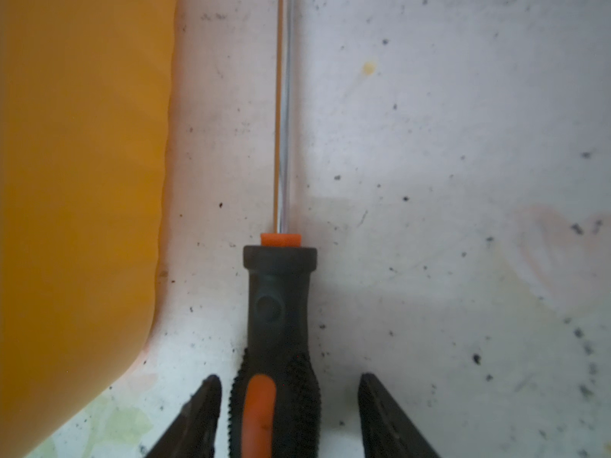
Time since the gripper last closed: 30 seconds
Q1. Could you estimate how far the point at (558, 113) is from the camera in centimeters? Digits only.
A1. 8.8

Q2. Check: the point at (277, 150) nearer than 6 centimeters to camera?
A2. No.

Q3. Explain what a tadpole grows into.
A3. A tadpole grows into a frog or a toad.

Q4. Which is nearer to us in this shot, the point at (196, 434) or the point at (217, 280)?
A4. point at (196, 434)

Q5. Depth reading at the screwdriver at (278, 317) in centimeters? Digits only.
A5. 7.7

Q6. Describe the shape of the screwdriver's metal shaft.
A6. Long, thin and straight

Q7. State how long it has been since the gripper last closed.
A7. 30 seconds

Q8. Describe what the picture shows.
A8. A screwdriver with a black and orange handle lies on a speckled white surface beside a yellow-orange object, with two dark gripper tips at the bottom edge.

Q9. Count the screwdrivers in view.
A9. One

